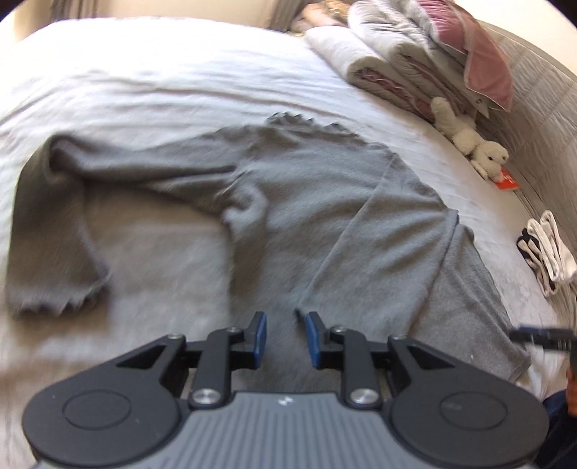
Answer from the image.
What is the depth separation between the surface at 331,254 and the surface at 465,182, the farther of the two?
30 cm
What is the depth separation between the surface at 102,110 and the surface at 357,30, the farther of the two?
48 cm
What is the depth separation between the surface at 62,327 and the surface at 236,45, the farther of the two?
52 cm
